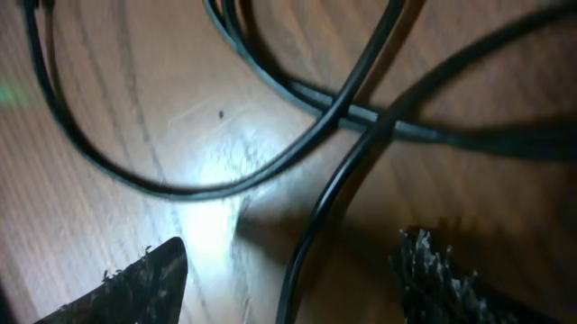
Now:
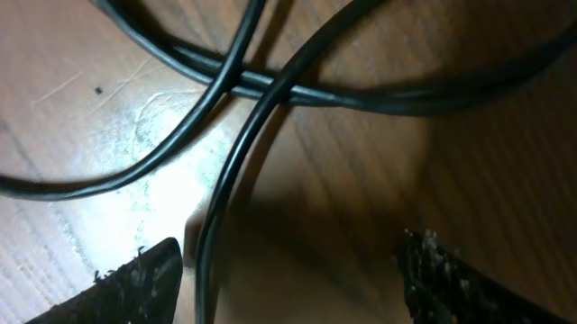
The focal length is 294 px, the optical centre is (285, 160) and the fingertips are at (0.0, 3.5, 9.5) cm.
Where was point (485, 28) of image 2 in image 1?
out of view
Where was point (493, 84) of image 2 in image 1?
out of view
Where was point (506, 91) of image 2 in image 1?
out of view
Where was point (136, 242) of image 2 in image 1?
[231, 248]
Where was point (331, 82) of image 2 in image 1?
[432, 120]
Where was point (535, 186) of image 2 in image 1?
out of view
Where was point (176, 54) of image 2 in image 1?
[291, 89]
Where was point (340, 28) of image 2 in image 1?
[445, 74]
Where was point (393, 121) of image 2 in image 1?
[495, 162]
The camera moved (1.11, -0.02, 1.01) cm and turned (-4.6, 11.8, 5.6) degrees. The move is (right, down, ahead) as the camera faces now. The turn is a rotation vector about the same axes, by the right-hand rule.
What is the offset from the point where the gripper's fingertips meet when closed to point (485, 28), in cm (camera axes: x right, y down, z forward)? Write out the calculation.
Same point in image 1: out of view, so can't triangulate
Estimated depth: about 8.2 cm
Right of the camera: about 5.7 cm
Down from the camera: about -3.8 cm
Offset = (right, down, depth) - fingertips = (5.7, -3.8, 8.2) - (0.0, 3.5, 9.5) = (5.7, -7.3, -1.3) cm
Between the fingers? no
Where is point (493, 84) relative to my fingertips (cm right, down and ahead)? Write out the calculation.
Same point in image 1: out of view, so can't triangulate
Estimated depth: about 8.3 cm
Right of the camera = (x - centre x) * depth / focal length = (493 - 285) * 8.3 / 294 = 5.9 cm
Down from the camera = (y - centre y) * depth / focal length = (84 - 160) * 8.3 / 294 = -2.1 cm
Offset = (right, down, depth) - fingertips = (5.9, -2.1, 8.3) - (0.0, 3.5, 9.5) = (5.9, -5.6, -1.2) cm
Between the fingers? no
